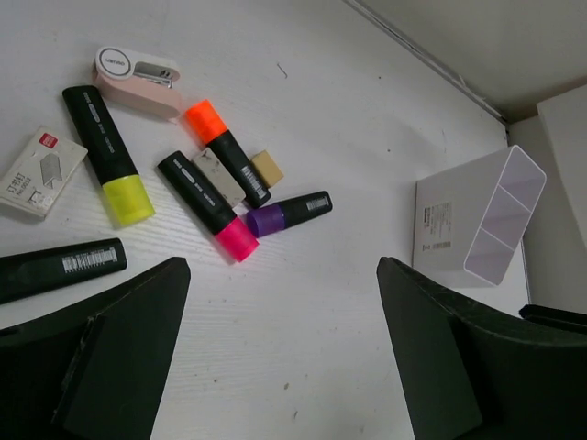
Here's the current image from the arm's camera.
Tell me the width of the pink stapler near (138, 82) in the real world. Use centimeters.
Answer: 4.3 centimeters
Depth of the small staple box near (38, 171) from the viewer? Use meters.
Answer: 0.226 meters
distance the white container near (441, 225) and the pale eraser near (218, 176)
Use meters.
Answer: 0.295 meters
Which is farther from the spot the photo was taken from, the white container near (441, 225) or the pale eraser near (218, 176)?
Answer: the white container
